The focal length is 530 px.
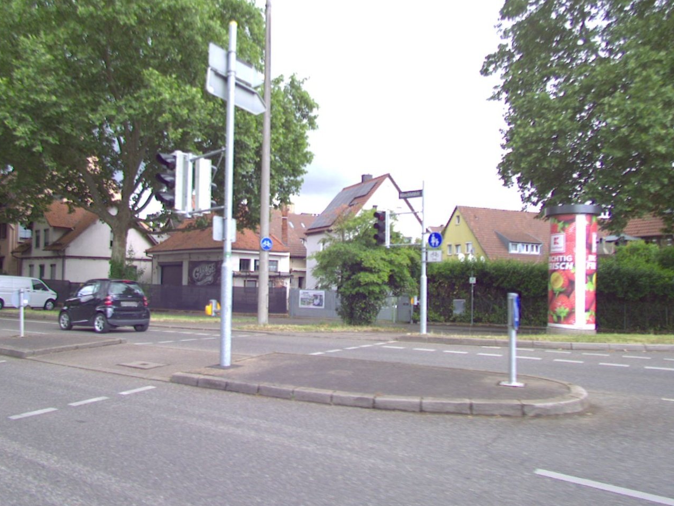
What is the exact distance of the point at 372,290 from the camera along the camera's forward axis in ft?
68.9

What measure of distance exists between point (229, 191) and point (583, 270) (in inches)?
527

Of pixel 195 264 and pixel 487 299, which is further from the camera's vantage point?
pixel 195 264

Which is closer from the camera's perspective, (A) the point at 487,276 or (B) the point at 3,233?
(A) the point at 487,276

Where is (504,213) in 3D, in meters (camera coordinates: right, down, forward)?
(18.49, -4.28, 61.10)

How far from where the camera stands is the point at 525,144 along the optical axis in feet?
65.3

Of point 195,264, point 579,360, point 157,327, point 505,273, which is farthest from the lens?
point 195,264

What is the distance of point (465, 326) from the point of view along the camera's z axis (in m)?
29.2

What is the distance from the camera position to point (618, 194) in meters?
17.4

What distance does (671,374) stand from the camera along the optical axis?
8618mm

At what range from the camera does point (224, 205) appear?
768cm

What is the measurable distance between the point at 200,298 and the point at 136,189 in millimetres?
8504

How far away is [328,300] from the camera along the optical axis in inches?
1226

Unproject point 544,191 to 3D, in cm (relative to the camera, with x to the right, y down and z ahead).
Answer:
(927, -267, 2490)

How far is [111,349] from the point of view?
10374mm

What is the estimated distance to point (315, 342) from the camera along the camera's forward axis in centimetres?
1329

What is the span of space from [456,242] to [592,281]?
4173 centimetres

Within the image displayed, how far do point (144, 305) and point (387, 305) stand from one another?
1099cm

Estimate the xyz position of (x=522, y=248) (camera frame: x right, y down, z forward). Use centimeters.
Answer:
(1904, -43, 5668)

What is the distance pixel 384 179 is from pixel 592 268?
31300 mm

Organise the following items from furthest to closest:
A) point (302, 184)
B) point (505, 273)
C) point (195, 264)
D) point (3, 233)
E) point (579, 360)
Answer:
point (3, 233) → point (195, 264) → point (505, 273) → point (302, 184) → point (579, 360)

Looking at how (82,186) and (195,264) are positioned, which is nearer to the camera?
(82,186)

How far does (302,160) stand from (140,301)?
12051mm
